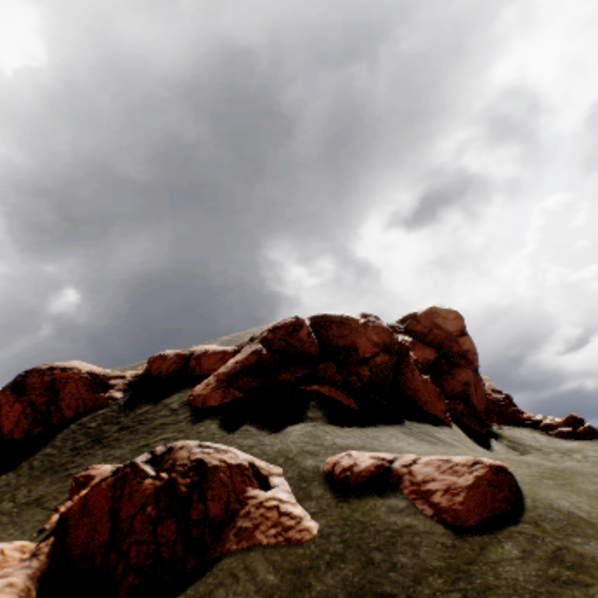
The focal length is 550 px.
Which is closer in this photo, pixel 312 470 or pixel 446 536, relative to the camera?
pixel 446 536

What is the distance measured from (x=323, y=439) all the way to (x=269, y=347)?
280 inches

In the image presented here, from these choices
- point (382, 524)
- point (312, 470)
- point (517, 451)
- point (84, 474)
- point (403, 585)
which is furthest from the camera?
point (517, 451)

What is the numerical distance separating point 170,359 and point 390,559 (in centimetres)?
1703

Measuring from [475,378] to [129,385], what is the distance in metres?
20.3

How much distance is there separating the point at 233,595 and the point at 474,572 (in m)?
5.10

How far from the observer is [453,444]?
20808 millimetres

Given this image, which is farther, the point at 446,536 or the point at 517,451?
the point at 517,451

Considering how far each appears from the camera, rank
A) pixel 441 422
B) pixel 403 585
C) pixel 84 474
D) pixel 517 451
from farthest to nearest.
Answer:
pixel 517 451 → pixel 441 422 → pixel 84 474 → pixel 403 585

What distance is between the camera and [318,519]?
13257 mm

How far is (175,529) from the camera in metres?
12.9

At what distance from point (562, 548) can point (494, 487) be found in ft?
6.95

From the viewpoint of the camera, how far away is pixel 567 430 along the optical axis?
104 ft

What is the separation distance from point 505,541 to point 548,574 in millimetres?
1180

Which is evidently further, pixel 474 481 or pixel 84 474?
pixel 84 474

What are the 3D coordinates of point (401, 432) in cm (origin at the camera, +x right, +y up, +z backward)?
(373, -503, -1975)

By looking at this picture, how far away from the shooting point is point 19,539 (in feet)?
50.8

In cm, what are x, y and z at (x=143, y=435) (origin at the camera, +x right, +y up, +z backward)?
(-596, -538, -2045)

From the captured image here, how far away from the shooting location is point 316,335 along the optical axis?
25580 millimetres

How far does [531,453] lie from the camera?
26.7 meters

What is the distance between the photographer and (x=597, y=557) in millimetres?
10890

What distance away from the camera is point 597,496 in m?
14.4

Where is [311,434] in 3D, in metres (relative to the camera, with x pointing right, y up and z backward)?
(0.41, -4.65, -17.98)
